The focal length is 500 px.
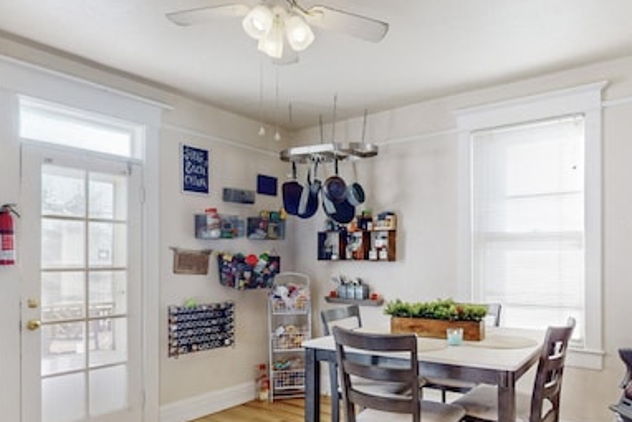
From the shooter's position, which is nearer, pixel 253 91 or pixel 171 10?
pixel 171 10

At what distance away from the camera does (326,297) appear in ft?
14.9

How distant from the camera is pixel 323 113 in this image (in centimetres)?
439

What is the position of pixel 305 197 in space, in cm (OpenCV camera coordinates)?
(-7, -9, 418)

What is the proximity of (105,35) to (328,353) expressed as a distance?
7.15ft

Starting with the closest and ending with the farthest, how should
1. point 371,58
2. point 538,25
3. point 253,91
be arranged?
point 538,25 < point 371,58 < point 253,91

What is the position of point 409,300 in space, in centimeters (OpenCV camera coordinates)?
(77, 74, 397)

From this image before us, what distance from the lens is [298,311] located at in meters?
4.49

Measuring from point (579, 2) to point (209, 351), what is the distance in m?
3.48

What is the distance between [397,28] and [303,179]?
214 centimetres

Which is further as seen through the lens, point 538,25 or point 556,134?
point 556,134

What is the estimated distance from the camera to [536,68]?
10.8ft

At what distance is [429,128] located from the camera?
13.1 ft

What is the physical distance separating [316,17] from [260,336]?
3046 mm

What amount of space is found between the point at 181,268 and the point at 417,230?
74.3 inches

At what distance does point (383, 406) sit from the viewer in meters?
1.88

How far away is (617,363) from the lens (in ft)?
9.58

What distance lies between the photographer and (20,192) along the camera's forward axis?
3.15 meters

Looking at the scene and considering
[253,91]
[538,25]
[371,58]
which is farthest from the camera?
[253,91]

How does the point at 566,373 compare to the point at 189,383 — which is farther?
the point at 189,383

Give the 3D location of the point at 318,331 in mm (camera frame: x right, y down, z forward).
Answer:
(34, 1149, 4625)

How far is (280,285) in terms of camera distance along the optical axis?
4.58 m

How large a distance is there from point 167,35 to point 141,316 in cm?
191
